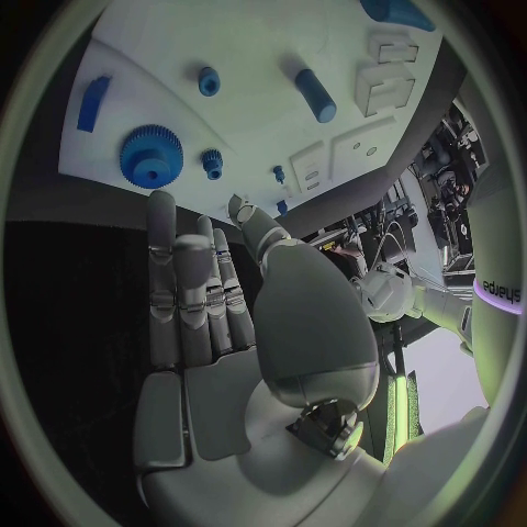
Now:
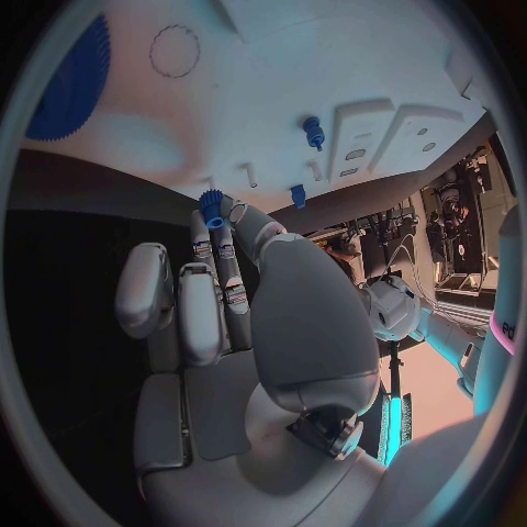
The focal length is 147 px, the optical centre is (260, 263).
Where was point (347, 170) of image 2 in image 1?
[311, 185]
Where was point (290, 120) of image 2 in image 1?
[265, 170]
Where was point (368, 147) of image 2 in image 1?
[318, 169]
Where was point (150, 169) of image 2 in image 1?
[192, 204]
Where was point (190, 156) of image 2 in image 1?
[214, 196]
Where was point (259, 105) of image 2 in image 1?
[247, 169]
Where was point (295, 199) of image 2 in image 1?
[281, 211]
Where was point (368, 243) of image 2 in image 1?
[367, 238]
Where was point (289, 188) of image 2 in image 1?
[275, 203]
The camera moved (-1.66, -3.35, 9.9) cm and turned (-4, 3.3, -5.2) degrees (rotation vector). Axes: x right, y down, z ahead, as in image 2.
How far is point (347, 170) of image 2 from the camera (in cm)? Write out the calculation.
Match in image 1: (311, 185)
Lens distortion: too large to triangulate
Estimated depth ~ 15.6 cm
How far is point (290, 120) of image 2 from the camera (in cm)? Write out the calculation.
Match in image 1: (265, 170)
Lens distortion: too large to triangulate
Estimated depth ~ 9.0 cm
